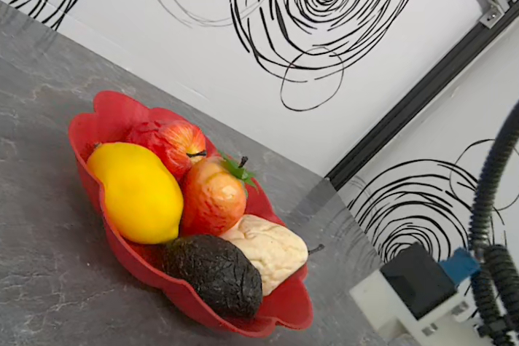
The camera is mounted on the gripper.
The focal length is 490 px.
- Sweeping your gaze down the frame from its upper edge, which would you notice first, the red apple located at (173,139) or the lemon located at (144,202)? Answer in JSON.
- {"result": "the red apple"}
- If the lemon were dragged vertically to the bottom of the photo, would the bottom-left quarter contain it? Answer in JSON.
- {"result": "yes"}
